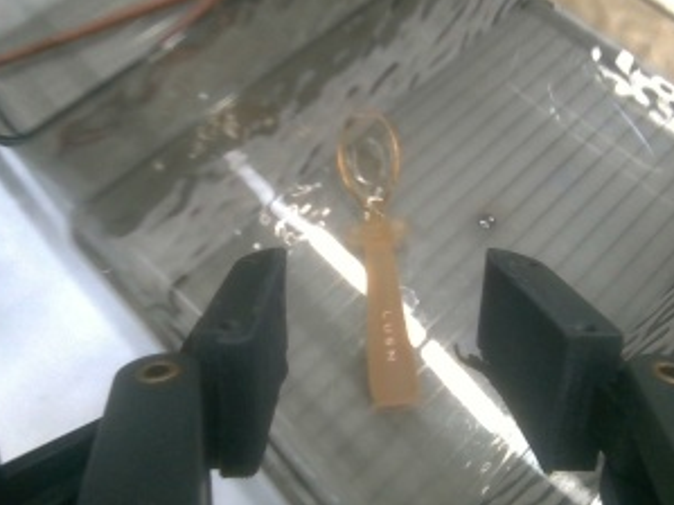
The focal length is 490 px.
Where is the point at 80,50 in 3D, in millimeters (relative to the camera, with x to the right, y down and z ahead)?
(-139, -110, 265)

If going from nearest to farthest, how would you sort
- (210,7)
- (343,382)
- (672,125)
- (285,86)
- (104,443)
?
(104,443), (285,86), (343,382), (672,125), (210,7)

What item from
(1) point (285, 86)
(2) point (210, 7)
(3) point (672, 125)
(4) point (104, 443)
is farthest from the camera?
(2) point (210, 7)

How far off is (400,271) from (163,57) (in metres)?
0.12

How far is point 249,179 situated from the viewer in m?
0.20

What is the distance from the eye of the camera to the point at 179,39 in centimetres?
26.7

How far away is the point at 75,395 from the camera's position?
201 mm

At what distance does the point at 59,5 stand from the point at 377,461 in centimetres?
29.5

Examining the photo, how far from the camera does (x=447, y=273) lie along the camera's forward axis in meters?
0.21

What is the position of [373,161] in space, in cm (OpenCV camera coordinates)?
(1.7, -4.3, 23.0)

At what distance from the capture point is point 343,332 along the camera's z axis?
0.21 meters

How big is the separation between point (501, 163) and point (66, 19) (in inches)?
9.85

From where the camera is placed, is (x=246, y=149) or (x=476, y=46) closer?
(x=246, y=149)

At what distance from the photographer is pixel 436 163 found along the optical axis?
0.23 meters

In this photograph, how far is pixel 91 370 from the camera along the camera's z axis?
205 millimetres

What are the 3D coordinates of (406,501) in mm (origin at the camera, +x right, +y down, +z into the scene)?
(26, 93, 183)

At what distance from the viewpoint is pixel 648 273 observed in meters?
0.21

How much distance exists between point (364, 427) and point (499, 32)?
0.21 meters

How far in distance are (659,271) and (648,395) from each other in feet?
0.60

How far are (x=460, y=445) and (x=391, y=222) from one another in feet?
0.31

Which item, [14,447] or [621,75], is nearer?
[14,447]

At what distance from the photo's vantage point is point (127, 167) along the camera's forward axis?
0.15 m
